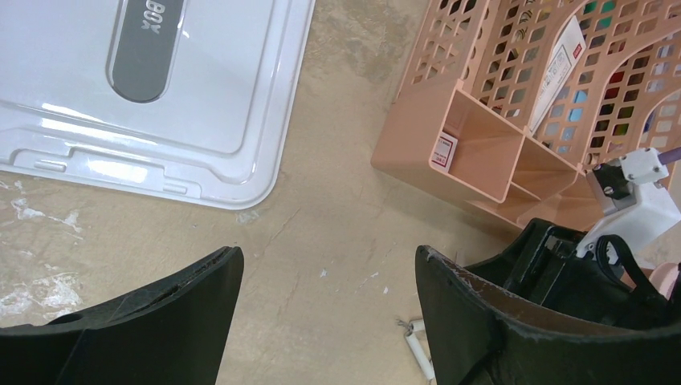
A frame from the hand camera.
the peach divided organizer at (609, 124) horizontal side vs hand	right
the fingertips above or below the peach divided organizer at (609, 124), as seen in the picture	below
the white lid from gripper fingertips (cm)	15.9
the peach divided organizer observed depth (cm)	38.4
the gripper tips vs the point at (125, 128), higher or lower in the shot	lower
